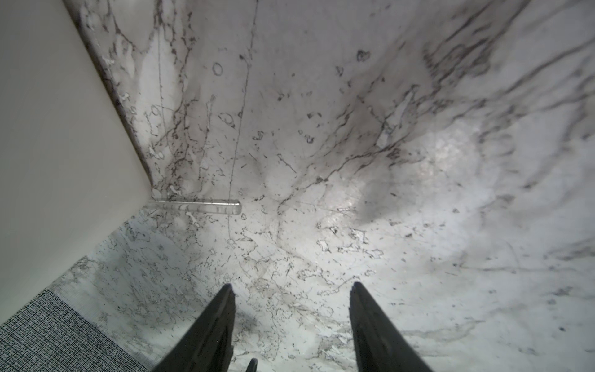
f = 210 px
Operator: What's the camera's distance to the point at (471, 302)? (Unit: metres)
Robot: 0.112
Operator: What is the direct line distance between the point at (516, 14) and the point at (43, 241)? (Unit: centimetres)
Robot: 20.6
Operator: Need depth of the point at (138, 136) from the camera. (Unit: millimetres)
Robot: 140
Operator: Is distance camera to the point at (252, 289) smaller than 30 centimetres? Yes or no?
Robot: Yes.
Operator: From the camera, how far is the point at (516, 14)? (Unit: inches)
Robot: 2.4
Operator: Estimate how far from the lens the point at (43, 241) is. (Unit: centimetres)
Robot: 10.2
